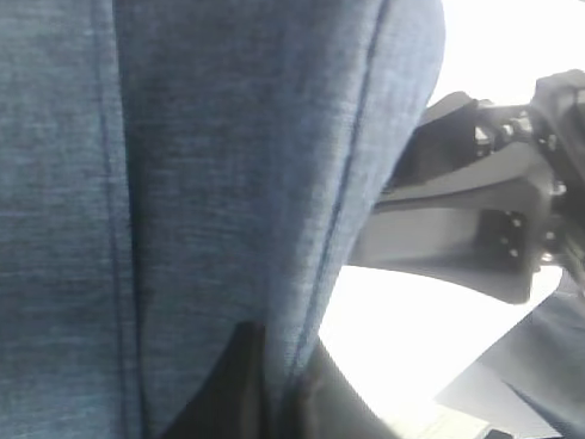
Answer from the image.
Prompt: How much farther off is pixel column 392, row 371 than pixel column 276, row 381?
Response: Pixel column 392, row 371 is 465 millimetres farther back.

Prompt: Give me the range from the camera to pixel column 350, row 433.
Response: 79 millimetres from the camera.

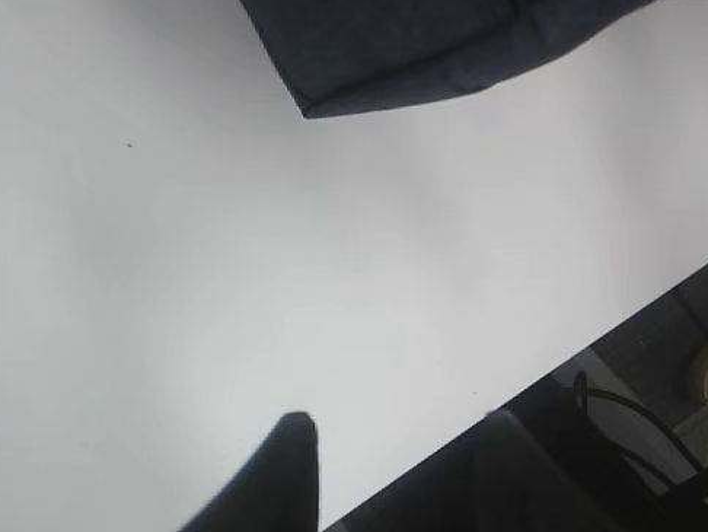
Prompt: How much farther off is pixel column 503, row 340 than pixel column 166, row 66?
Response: Pixel column 503, row 340 is 68 millimetres farther back.

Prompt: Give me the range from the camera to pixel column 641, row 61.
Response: 329 millimetres from the camera.

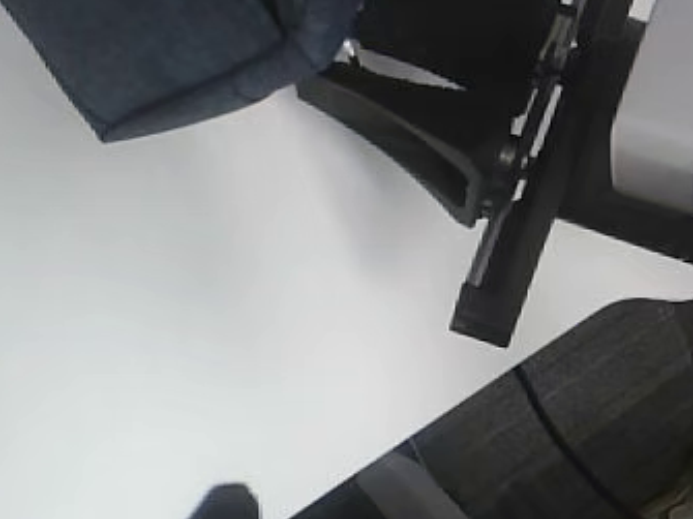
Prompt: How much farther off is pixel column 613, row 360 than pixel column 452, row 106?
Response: Pixel column 613, row 360 is 1090 millimetres farther back.

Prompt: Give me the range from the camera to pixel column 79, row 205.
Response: 353 millimetres from the camera.

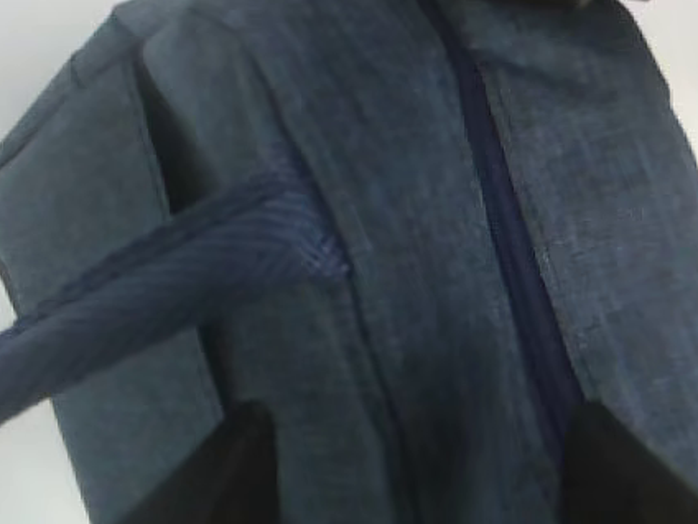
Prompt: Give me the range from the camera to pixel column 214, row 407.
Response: 138 millimetres from the camera.

